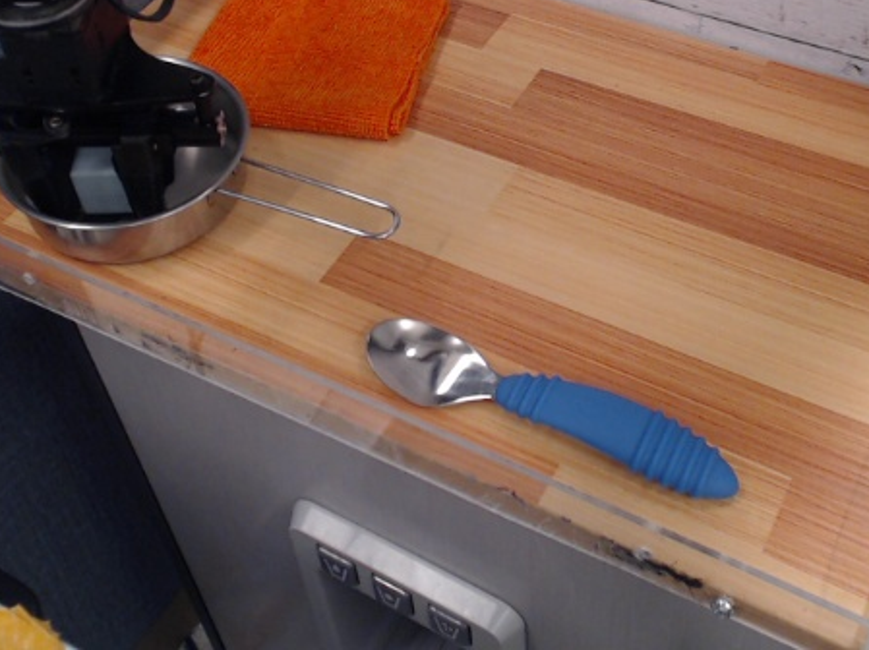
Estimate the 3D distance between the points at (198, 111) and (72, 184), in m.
0.08
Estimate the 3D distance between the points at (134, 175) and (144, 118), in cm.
2.4
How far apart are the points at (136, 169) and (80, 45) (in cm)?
5.8
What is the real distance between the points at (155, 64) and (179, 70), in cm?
1.0
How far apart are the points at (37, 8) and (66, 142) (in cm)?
7.2
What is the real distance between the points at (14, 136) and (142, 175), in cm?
4.7
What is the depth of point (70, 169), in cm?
47.5
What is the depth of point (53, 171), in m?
0.46
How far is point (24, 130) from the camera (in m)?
0.44
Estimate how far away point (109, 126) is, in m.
0.44
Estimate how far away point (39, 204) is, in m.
0.46
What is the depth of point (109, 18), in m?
0.43
